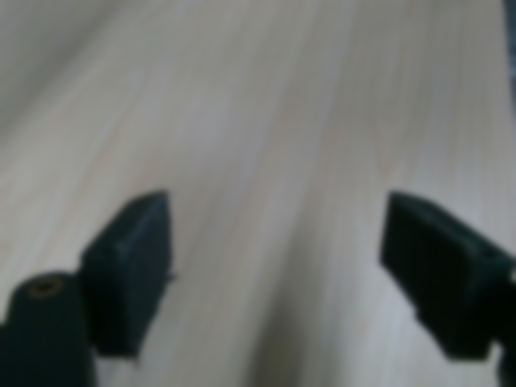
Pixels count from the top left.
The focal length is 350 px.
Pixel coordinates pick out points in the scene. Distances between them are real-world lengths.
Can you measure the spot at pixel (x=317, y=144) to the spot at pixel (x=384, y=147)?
They're about 38 millimeters apart.
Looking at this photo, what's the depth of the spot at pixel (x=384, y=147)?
It's 199 millimeters away.
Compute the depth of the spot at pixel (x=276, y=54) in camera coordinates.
About 239 millimeters from the camera.
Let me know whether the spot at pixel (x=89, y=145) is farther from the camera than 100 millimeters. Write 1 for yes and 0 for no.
1
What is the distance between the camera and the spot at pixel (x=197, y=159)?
Its depth is about 192 millimeters.
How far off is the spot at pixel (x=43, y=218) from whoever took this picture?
It's about 171 millimeters away.
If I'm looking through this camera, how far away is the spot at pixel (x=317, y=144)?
Approximately 199 millimeters.
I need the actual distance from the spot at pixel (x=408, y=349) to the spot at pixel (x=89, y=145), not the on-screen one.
Somewhere around 188 millimeters.
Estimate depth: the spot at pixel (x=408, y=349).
I'd say 145 millimeters.
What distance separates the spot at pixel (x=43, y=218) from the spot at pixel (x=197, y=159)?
That's roughly 83 millimeters.
